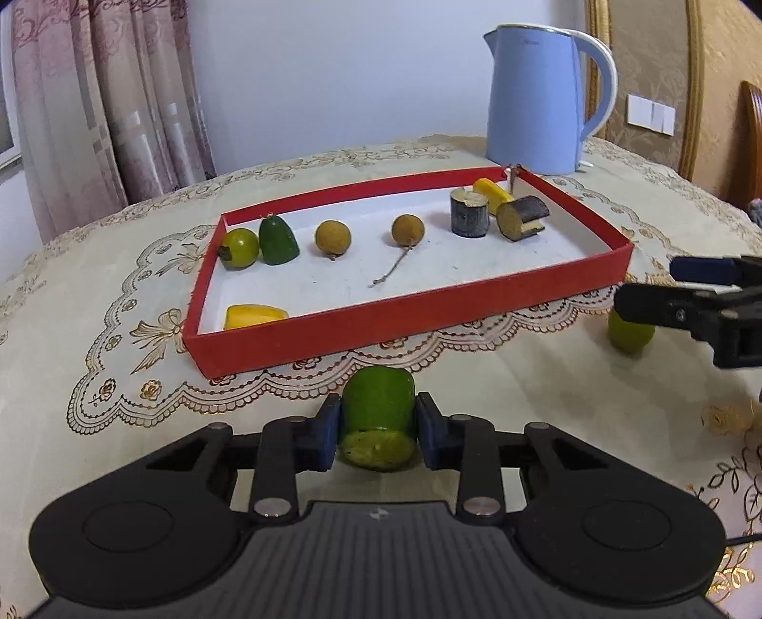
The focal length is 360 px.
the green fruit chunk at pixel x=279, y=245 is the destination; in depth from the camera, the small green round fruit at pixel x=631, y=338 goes farther
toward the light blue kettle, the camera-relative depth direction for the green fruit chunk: farther
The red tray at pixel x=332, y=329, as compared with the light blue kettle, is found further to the left in the image.
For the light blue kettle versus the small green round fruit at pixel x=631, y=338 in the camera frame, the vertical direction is up.
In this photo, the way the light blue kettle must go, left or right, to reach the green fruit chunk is left.
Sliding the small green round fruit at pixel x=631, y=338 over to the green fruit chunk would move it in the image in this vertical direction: up.
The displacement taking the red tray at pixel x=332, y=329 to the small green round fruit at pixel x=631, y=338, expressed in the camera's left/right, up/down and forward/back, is 7 inches to the right, 0 inches down and 1 inch back.
